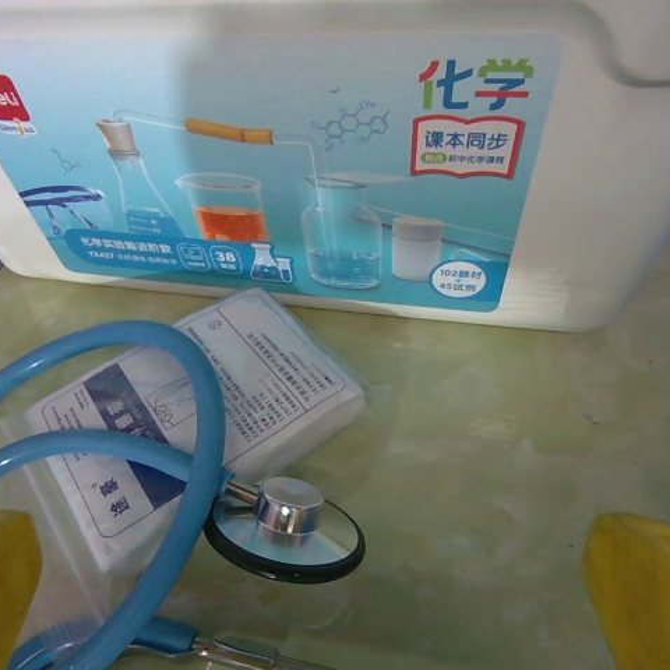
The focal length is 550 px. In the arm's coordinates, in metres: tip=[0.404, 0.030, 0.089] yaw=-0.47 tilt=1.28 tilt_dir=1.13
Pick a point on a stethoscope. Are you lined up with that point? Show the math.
Stethoscope: at (277, 529)
Going straight down, the gripper lands at: (330, 635)
Gap right in the image ~ -0.013 m
Gap up in the image ~ 0.020 m
Image right, in the arm's axes = (cos(yaw), sin(yaw)) = (cos(-0.47), sin(-0.47)) = (0.892, -0.453)
Image up, in the arm's axes = (-sin(yaw), cos(yaw)) = (0.453, 0.892)
Move = gap right * image right + gap up * image up = -0.013 * (0.892, -0.453) + 0.020 * (0.453, 0.892) = (-0.003, 0.024) m
New position = tip + move = (0.404, 0.030) + (-0.003, 0.024) = (0.401, 0.054) m
Length of the move = sqrt((-0.003)**2 + 0.024**2) = 0.024 m
Lined up (within 0.02 m)? 0.024 >= 0.02, so no
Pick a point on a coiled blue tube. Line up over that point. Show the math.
Coiled blue tube: at (105, 645)
Going straight down, the gripper lands at: (330, 635)
Gap right in the image ~ -0.053 m
Gap up in the image ~ -0.008 m
Image right, in the arm's axes = (cos(yaw), sin(yaw)) = (cos(-0.47), sin(-0.47)) = (0.892, -0.453)
Image up, in the arm's axes = (-sin(yaw), cos(yaw)) = (0.453, 0.892)
Move = gap right * image right + gap up * image up = -0.053 * (0.892, -0.453) + (-0.008) * (0.453, 0.892) = (-0.051, 0.017) m
New position = tip + move = (0.404, 0.030) + (-0.051, 0.017) = (0.353, 0.047) m
Length of the move = sqrt((-0.051)**2 + 0.017**2) = 0.054 m
Lined up before the move (within 0.02 m)? 0.054 >= 0.02, so no
